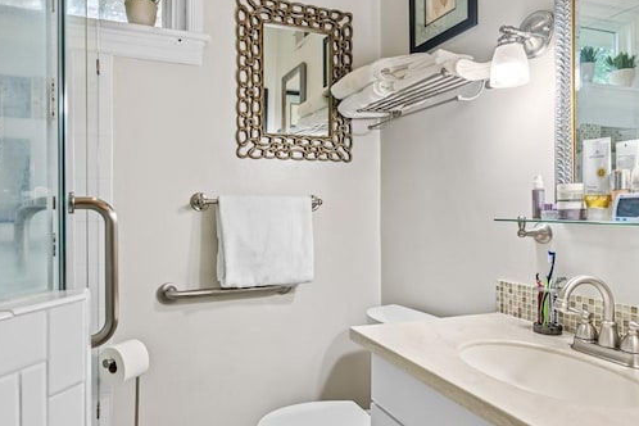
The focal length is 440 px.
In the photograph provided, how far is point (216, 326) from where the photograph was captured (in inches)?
66.3

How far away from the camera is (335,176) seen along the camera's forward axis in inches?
75.9

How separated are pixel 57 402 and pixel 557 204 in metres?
1.09

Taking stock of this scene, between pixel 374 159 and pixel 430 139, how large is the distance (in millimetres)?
374

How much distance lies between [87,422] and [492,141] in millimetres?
1276

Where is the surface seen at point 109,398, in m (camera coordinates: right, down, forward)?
(-0.74, 0.65, 1.50)

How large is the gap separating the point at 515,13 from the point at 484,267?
2.50 feet

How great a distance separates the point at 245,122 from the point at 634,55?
4.05 ft

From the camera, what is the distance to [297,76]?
6.16 feet

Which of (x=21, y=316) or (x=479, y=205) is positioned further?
(x=479, y=205)

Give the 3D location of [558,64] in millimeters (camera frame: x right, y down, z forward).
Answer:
(611, -378, 1169)

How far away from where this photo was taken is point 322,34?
1918 millimetres

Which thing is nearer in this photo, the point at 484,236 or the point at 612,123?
the point at 612,123

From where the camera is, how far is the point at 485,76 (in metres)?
1.28

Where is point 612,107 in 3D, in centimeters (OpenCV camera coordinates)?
(67, -24, 105)

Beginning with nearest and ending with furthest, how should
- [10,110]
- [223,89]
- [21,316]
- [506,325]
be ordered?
1. [21,316]
2. [10,110]
3. [506,325]
4. [223,89]

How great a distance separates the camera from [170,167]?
1.63 meters

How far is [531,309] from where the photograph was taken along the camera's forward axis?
1227 mm

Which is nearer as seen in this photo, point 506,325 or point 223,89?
point 506,325

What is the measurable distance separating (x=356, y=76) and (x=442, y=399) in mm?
1166

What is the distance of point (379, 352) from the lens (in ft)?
3.33

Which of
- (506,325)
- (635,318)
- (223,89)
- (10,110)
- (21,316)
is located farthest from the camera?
(223,89)

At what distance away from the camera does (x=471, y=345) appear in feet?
3.42
